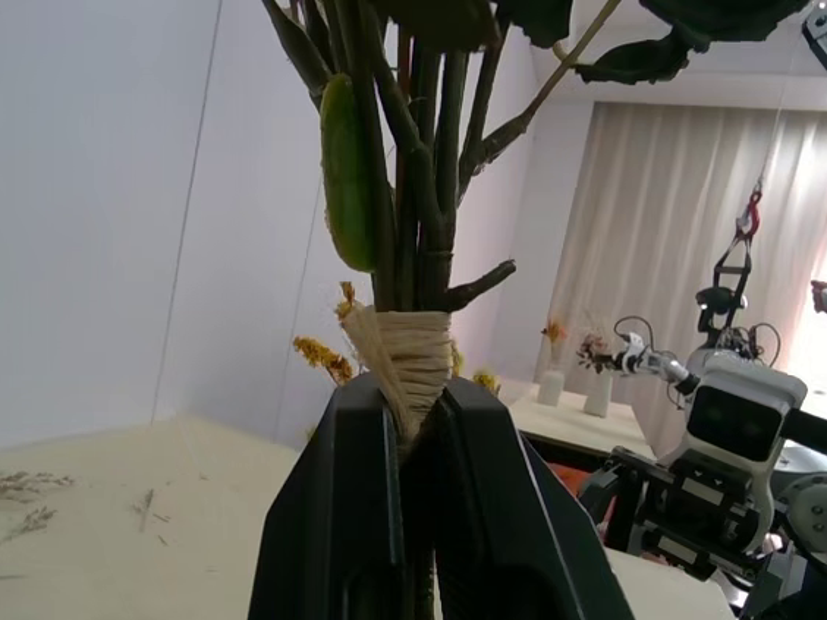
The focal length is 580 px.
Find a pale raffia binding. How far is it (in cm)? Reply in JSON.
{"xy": [401, 361], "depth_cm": 8.3}
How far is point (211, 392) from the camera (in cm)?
80.1
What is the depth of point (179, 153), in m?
0.678
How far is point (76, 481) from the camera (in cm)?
53.2
